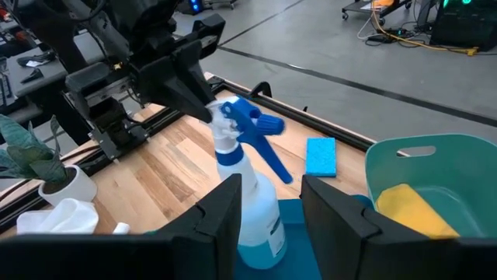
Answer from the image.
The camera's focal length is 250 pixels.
Left of the end effector or right of it, where's the spray bottle? Left
Along the approach direction, how far must the gripper still advance to reach the spray bottle? A rough figure will do. 124 millimeters
